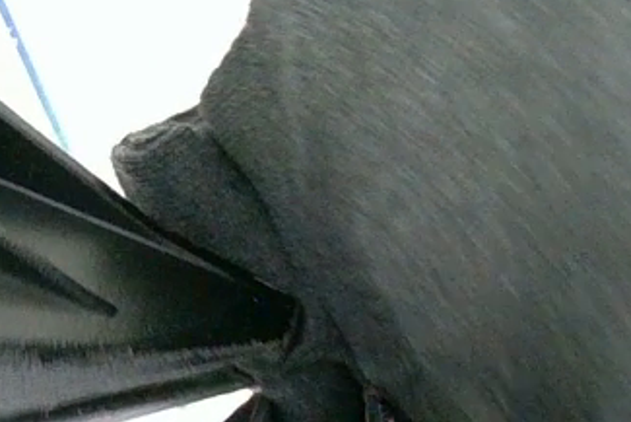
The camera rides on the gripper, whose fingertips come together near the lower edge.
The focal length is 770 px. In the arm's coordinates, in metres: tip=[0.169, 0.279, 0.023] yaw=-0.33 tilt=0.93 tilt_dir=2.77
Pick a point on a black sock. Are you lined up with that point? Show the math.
Black sock: pixel (583, 201)
Going straight down, the gripper lands at: (320, 407)
Error right in the image: about 0.036 m
Error up in the image: about 0.070 m
Image right, in the arm's axes = (cos(yaw), sin(yaw)) = (cos(-0.33), sin(-0.33)) = (0.946, -0.324)
Image up, in the arm's axes = (-sin(yaw), cos(yaw)) = (0.324, 0.946)
Move = error right * image right + error up * image up = 0.036 * (0.946, -0.324) + 0.070 * (0.324, 0.946) = (0.057, 0.055) m
New position = tip + move = (0.169, 0.279) + (0.057, 0.055) = (0.226, 0.334) m
Length of the move = sqrt(0.057^2 + 0.055^2) = 0.079 m
Lined up (within 0.02 m)? 0.079 >= 0.02, so no
